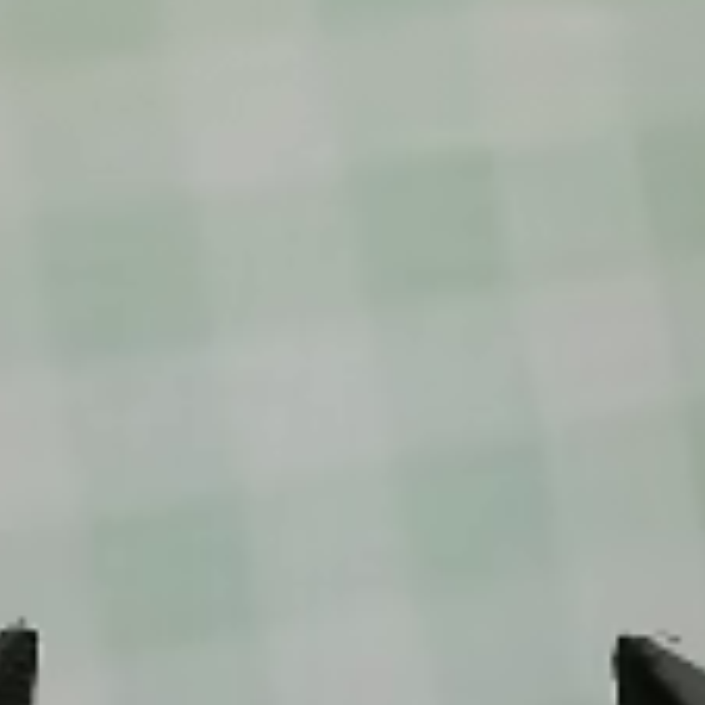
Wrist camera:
Tell me how far into the scene the spot at pixel (583, 651) sits, measured from the camera. Roughly is fine.

Roughly 38 centimeters.

Tell me how far into the scene the spot at pixel (595, 645) sits, measured from the camera. Roughly is fine.

Roughly 38 centimeters.

Tell me how far into the scene the spot at pixel (283, 140) sits, measured from the camera. Roughly is fine.

Roughly 38 centimeters.

